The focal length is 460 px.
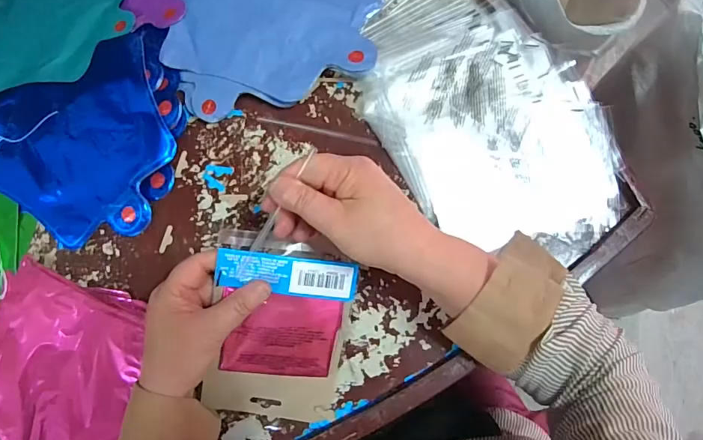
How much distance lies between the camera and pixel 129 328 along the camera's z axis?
1.252 ft

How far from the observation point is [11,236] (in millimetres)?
406

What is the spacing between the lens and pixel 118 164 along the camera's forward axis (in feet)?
1.352

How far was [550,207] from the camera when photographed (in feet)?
1.361

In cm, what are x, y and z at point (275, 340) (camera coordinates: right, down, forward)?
(-6.0, 10.0, 37.0)

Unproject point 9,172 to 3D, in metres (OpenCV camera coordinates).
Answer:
(-0.380, -0.052, 0.415)

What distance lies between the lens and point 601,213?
1.348ft

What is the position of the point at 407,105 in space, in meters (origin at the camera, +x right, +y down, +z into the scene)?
(0.055, -0.106, 0.427)

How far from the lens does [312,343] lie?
376 millimetres

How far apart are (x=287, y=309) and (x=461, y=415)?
0.860 ft

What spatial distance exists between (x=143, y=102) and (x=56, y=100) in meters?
0.116

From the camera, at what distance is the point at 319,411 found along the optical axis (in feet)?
1.265

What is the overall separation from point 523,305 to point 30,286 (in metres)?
0.457

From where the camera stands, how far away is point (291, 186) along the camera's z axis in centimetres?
32.9

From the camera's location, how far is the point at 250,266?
0.354m

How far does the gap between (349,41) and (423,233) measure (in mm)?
220
